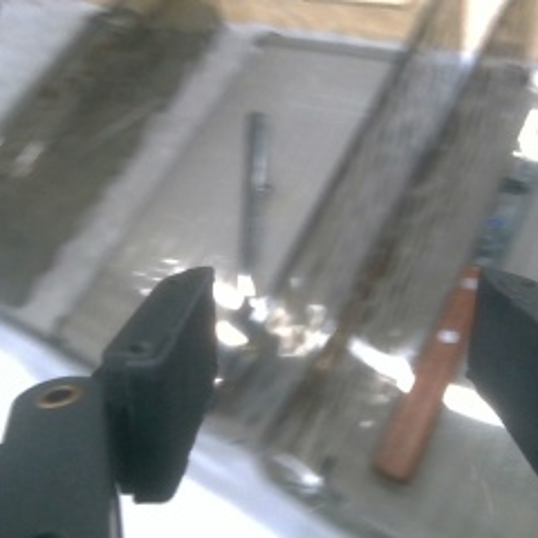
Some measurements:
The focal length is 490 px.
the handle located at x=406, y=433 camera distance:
20.1 centimetres.
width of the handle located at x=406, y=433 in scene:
1.5 centimetres.
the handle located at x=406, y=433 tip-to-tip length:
10.2 centimetres.
